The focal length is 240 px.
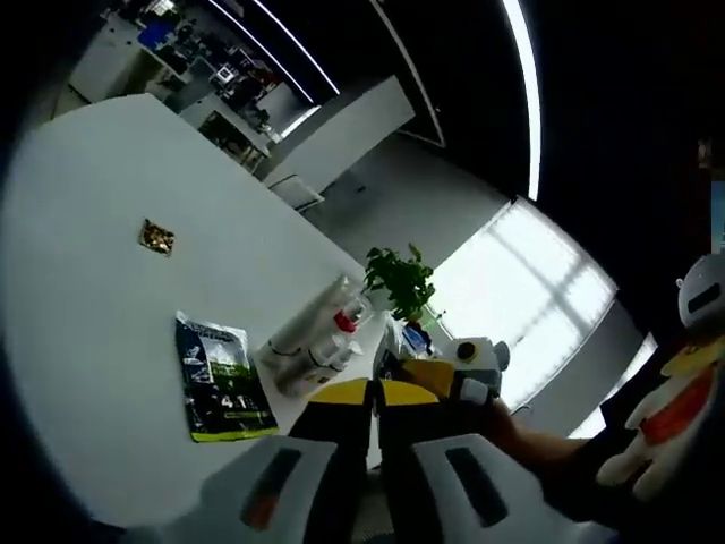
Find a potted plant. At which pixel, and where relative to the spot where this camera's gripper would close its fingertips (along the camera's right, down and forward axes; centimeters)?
(399,278), offset (14.4, -2.0, 92.3)

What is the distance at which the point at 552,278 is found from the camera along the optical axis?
2007 millimetres

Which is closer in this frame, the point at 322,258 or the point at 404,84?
the point at 322,258

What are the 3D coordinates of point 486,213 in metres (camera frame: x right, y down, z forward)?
(1.459, -0.706, 2.608)

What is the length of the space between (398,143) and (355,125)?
1303 mm

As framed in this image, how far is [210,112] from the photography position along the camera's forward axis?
1470 millimetres

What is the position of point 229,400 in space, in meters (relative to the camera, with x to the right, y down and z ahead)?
(-0.156, 0.147, 0.209)

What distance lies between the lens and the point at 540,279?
207.2 centimetres

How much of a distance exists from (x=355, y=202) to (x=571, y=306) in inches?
126.19

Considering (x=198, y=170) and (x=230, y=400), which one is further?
(x=198, y=170)

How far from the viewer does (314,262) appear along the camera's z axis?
2.939ft

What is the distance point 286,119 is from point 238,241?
5215mm

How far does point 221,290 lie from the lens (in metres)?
0.341

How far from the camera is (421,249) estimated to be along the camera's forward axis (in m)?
2.806

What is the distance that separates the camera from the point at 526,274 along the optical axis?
7.134 feet

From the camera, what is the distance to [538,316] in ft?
6.445

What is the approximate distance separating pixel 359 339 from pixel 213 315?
0.488 meters

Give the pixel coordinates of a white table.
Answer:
(102, 340)

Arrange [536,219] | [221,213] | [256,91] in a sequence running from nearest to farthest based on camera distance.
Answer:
[221,213]
[536,219]
[256,91]
